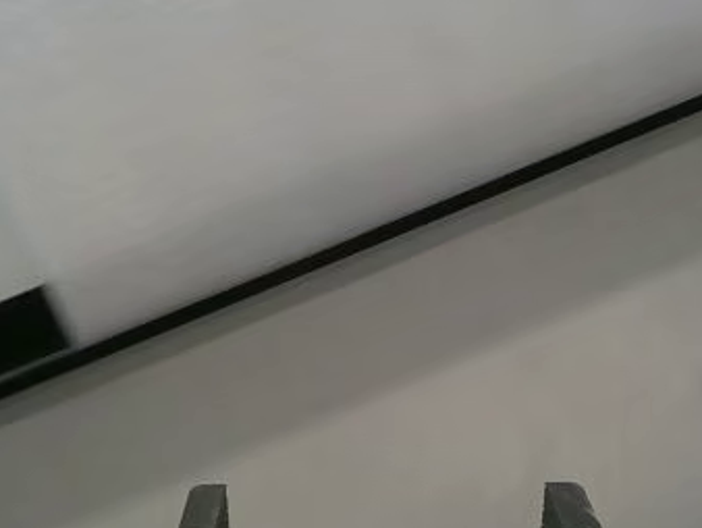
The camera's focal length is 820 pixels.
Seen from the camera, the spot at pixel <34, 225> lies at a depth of 48.7 centimetres.
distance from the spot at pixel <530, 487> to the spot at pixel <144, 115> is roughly 41.5 centimetres
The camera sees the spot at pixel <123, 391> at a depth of 54.5 centimetres.
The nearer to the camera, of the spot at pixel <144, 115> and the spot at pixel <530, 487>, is the spot at pixel <144, 115>.
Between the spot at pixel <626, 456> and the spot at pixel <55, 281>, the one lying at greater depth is the spot at pixel <626, 456>.
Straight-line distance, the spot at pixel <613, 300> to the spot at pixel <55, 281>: 41.6 centimetres.
